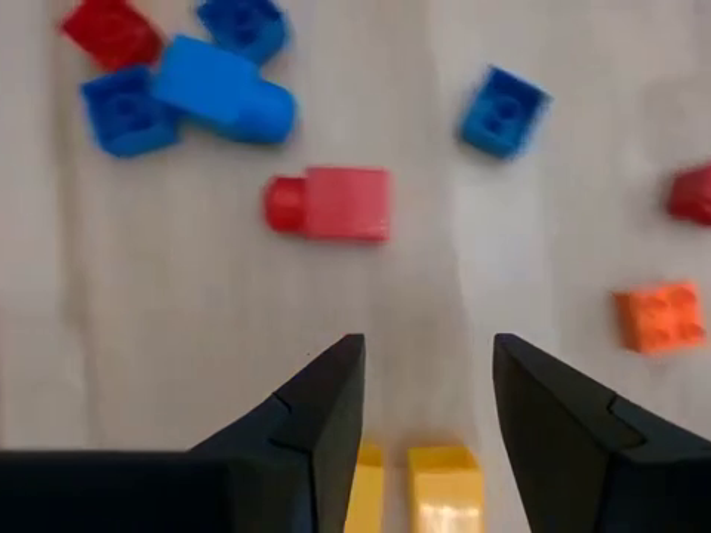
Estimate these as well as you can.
Which of these is closer to the viewer: the spot at (533, 490) or the red block at pixel (344, 203)?
Answer: The spot at (533, 490), I think.
Tell me the distance between the camera and the spot at (353, 447).
Answer: 3.4 inches.
Let me know the depth of the spot at (692, 154).
Answer: It's roughly 9.5 inches from the lens.
What is the distance between the camera and the spot at (231, 141)?
Answer: I'd estimate 9.7 inches.
Find the distance between the spot at (276, 80) and the camera.
Answer: Somewhere near 9.7 inches.
Where along the depth axis is the spot at (702, 191), counting from the camera?
Answer: I'd estimate 8.4 inches.
How far from the camera would you say the spot at (656, 91) is?
Answer: Around 9.6 inches.
